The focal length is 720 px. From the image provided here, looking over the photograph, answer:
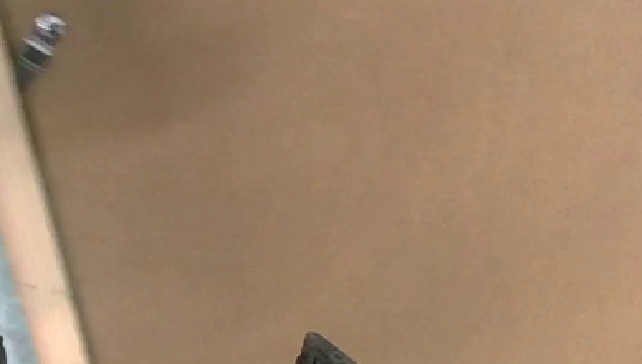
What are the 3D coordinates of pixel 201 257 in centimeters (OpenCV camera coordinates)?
(-4.0, 2.5, 23.2)

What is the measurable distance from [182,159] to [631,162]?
17.9 cm

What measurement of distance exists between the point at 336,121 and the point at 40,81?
0.313 feet

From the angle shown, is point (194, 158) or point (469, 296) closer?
point (194, 158)

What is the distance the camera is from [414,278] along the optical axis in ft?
0.892

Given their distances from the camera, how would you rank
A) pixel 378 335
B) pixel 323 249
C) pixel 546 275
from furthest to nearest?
pixel 546 275, pixel 378 335, pixel 323 249

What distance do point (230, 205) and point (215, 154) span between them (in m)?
0.018

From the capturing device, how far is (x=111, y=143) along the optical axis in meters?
0.209

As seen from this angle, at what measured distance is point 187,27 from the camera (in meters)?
0.212

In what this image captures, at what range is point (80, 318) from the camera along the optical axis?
0.220 metres

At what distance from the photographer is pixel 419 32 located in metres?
0.247

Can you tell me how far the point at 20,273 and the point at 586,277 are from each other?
223 millimetres

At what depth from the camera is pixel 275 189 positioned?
0.237 metres

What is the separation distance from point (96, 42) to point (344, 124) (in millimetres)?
85

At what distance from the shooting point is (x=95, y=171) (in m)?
0.209

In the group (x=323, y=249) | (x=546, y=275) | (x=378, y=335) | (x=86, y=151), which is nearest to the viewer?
(x=86, y=151)

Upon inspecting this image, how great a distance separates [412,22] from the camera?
24.5 cm

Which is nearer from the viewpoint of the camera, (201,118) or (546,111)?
(201,118)

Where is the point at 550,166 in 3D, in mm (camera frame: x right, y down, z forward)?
(82, -5, 286)

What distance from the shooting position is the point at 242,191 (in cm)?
23.2

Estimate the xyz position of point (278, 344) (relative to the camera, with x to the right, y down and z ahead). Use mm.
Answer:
(-15, 58, 254)

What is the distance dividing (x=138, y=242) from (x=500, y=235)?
0.454ft

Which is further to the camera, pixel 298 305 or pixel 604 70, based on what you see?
pixel 604 70
